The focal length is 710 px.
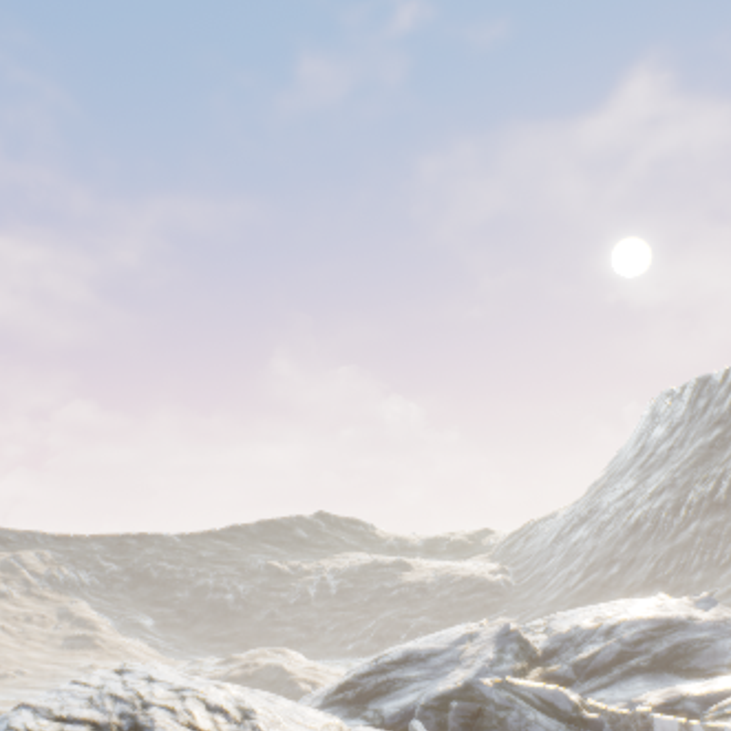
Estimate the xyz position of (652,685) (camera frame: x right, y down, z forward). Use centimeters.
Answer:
(1457, 1653, 3318)

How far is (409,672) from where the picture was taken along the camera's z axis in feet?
120

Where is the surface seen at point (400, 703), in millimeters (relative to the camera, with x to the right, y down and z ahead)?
(1805, 17291, 33378)

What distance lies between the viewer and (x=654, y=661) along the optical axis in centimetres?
3570

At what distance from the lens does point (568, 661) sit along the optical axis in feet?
122

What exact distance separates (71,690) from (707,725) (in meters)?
23.8

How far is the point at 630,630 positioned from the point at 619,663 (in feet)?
9.08

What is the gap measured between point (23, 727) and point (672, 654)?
3152 centimetres

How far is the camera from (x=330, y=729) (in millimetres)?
30729

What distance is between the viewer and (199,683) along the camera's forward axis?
1119 inches

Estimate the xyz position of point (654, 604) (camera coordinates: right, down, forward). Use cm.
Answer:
(1812, 1532, 4160)

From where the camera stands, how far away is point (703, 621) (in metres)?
38.7

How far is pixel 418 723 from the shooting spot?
2976cm

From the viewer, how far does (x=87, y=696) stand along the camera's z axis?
25174mm

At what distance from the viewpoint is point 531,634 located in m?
42.7

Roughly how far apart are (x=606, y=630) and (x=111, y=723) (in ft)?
91.1

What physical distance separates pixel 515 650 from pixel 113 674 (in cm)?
2053

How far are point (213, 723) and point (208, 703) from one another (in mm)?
1151
